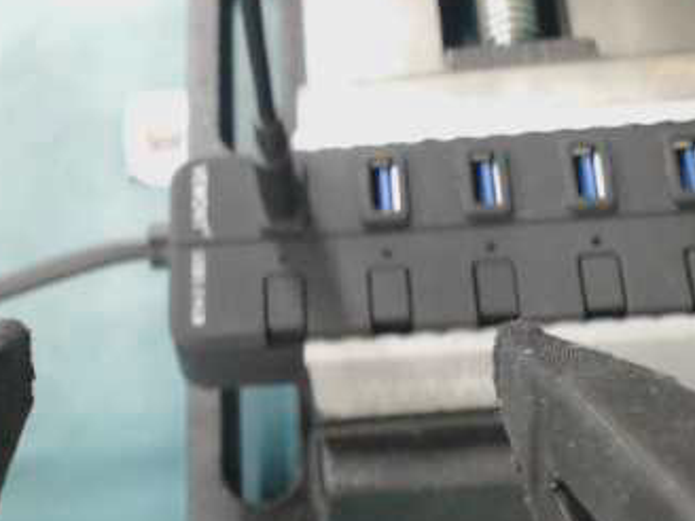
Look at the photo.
> Give the range difference of pixel [657, 5] relative to the fixed hub near [573, 242]. Give it in millimeters.
Around 63 millimetres
> Compared with pixel [104, 416], is the USB near [280, 193] farther from the camera?
No
> Tell me how far into the scene pixel [522, 236] sits, measured from the camera. Give it in millimeters.
Around 275 millimetres
> distance from camera to pixel [439, 346] (millimeters)?
Around 263 millimetres
> Estimate the distance between the camera and pixel [604, 306]. Give it in millimeters.
Around 266 millimetres
> From this vantage point, how far off is pixel [422, 295] (millimeters)?
Around 269 millimetres
> Measure the fixed hub near [573, 242] to the USB near [280, 193], straight line. Give it in millimeters.
Around 58 millimetres
